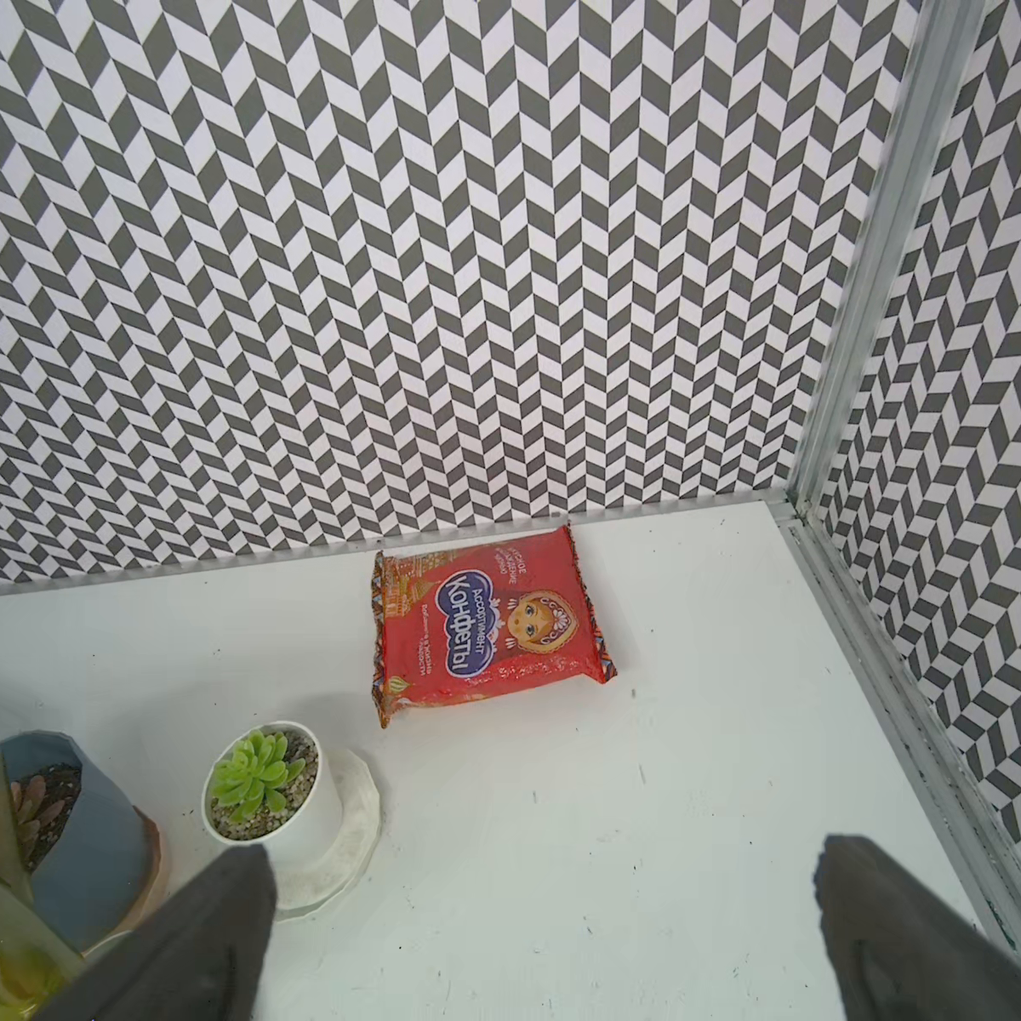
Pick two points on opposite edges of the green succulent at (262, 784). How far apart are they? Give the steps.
True size ≈ 5.7 cm
Edge pixels: (235, 749), (282, 811)
Size in the image = √((282 − 235)² + (811 − 749)²) = 78 px
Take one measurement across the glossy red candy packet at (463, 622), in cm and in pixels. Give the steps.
True size ≈ 22.2 cm
Edge pixels: (376, 640), (587, 598)
Size in the image = √((587 − 376)² + (640 − 598)²) = 215 px
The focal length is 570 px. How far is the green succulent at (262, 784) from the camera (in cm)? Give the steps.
Distance = focal length × true size / size in the image = 570 × 5.7 / 78 = 41.7 cm
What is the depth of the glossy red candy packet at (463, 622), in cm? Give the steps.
Distance = focal length × true size / size in the image = 570 × 22.2 / 215 = 58.9 cm
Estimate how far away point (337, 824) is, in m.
0.468
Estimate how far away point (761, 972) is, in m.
0.409
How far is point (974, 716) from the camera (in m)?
0.493
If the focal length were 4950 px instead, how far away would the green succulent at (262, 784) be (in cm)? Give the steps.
Distance = focal length × true size / size in the image = 4950 × 5.7 / 78 = 361.7 cm
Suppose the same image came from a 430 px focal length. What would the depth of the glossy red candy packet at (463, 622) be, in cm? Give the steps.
Distance = focal length × true size / size in the image = 430 × 22.2 / 215 = 44.4 cm
